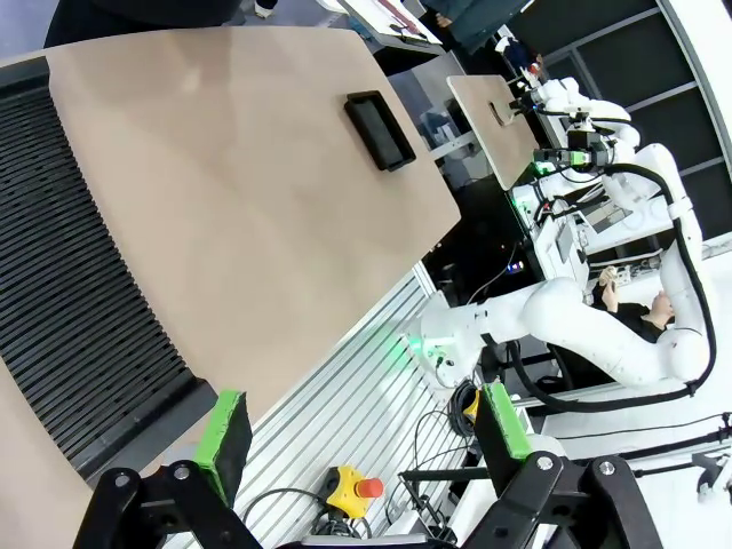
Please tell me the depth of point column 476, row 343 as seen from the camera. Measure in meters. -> About 0.997 m from the camera.
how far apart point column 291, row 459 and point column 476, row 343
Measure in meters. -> Just about 0.538 m.
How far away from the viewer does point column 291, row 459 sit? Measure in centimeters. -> It's about 68.4 cm away.
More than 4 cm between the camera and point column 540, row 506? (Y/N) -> Y
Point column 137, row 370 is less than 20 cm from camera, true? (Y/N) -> N
